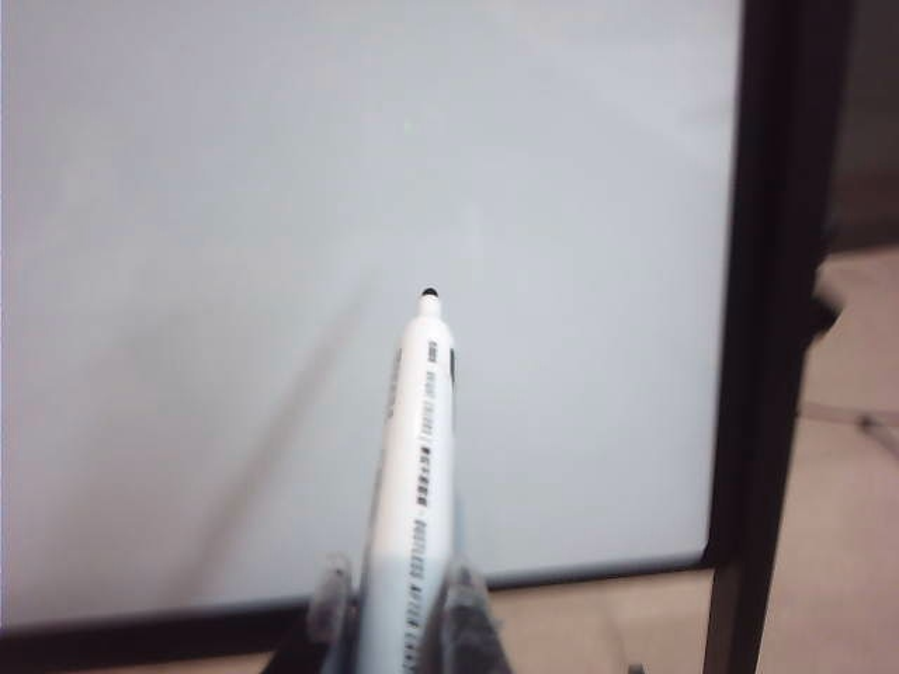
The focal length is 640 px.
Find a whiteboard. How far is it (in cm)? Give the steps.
Pixel: (281, 212)
Edges: (9, 313), (722, 313)
Span in the image = 722 - 9 = 713 px
True span: about 34.8 cm
Distance = focal length * true span / span in the image = 640 * 34.8 / 713 = 31.2 cm
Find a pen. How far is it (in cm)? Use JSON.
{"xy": [415, 464], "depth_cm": 12.3}
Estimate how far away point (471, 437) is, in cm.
35.4
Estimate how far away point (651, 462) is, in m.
0.36
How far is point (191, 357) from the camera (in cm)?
32.6
